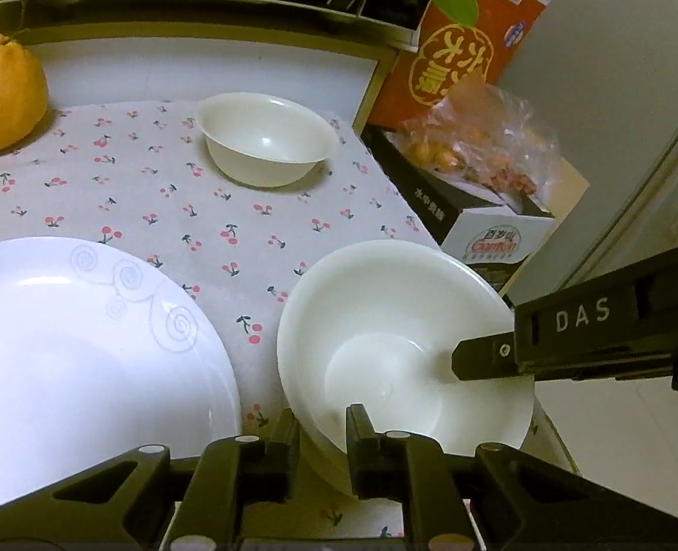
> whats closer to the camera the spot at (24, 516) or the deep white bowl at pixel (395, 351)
spot at (24, 516)
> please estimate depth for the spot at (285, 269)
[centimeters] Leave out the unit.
28.6
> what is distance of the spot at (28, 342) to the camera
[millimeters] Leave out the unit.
177
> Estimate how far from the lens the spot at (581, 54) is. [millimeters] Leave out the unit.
607
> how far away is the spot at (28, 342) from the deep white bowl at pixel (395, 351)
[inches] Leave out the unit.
7.5
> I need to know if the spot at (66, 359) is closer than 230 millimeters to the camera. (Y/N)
Y
